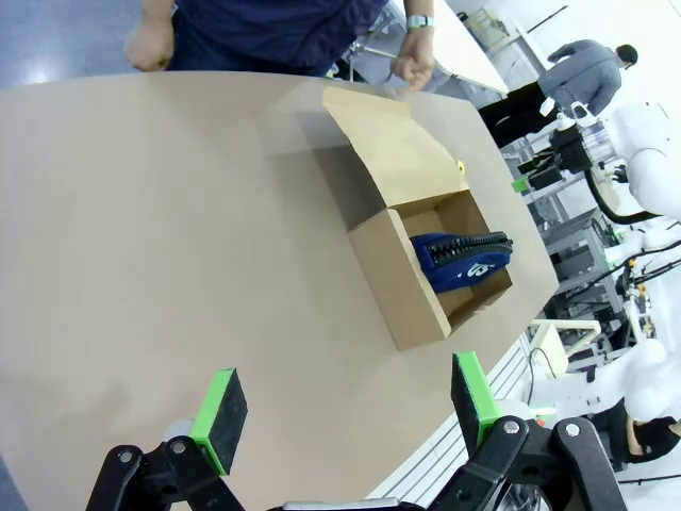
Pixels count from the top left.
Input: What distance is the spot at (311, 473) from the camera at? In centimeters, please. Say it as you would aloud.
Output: Thirty-eight centimetres
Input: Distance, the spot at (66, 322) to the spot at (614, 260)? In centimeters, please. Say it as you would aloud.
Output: Two hundred fifty-eight centimetres
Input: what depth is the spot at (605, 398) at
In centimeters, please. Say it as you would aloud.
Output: Seventy-four centimetres
